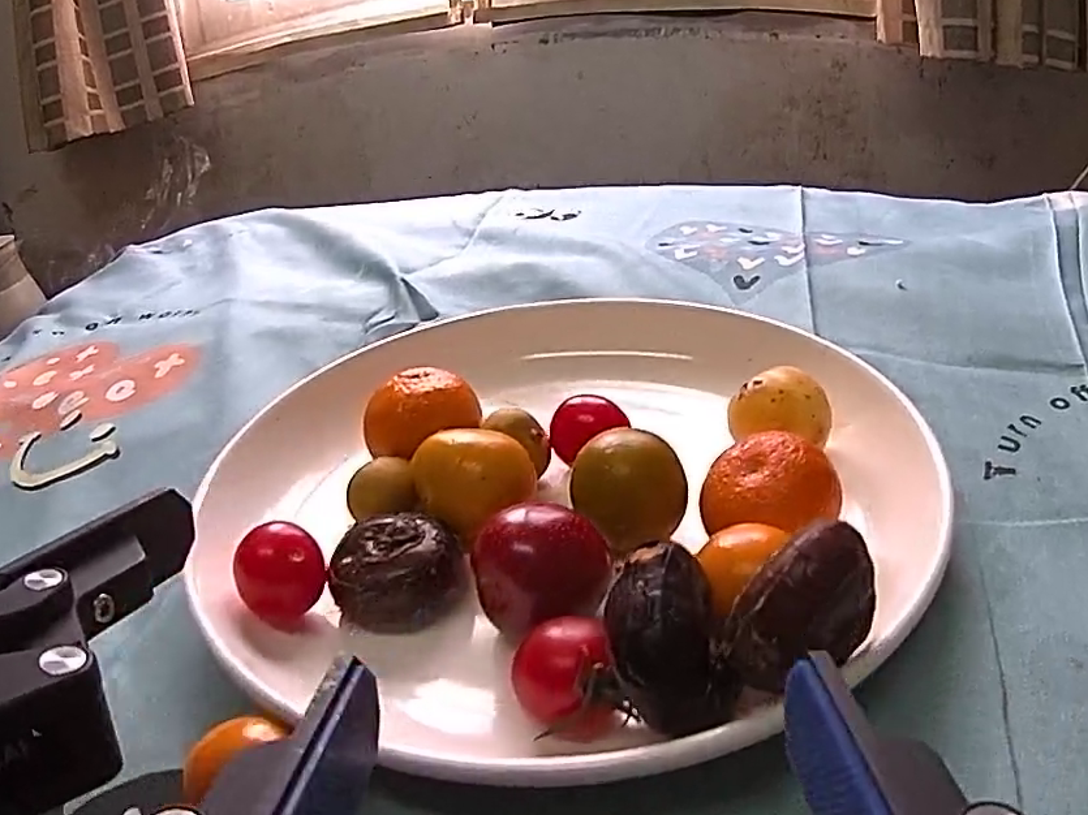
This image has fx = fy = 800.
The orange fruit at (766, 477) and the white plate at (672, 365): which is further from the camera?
The white plate.
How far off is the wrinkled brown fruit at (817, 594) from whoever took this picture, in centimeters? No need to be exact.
16cm.
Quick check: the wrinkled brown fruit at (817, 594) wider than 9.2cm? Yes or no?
No.
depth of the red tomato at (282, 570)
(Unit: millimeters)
227mm.
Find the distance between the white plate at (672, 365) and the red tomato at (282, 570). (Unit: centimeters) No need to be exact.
19cm.
